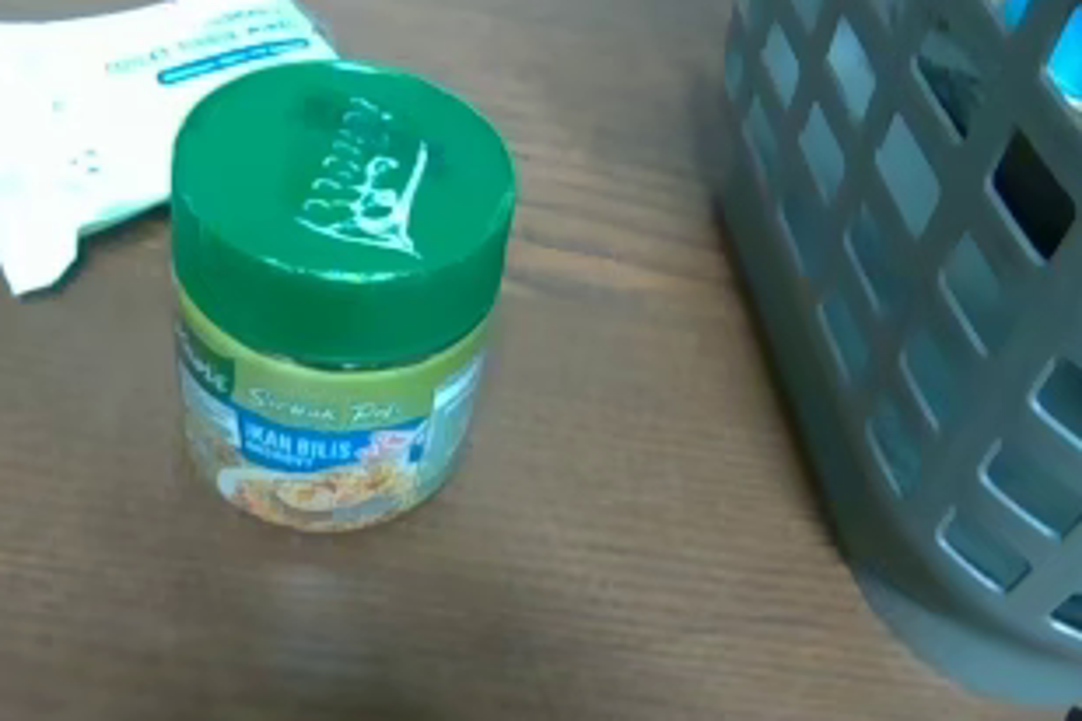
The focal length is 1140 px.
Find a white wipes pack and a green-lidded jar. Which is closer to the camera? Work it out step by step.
White wipes pack: pixel (68, 96), depth ≈ 28.8 cm
Green-lidded jar: pixel (341, 166), depth ≈ 21.5 cm
Comparison: 21.5 < 28.8
Closer: green-lidded jar
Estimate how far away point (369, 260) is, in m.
0.20
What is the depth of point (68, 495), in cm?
25.2
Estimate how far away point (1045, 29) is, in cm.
17.2
